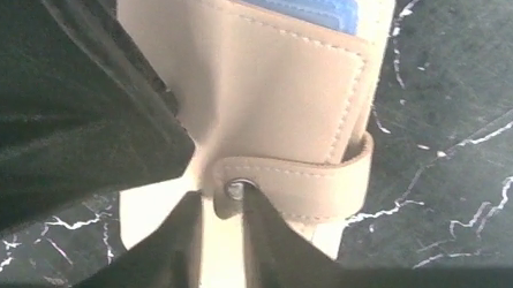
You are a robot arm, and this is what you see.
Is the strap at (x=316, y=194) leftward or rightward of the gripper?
Aligning the TCP with the strap at (x=316, y=194) requires a shift to the right.
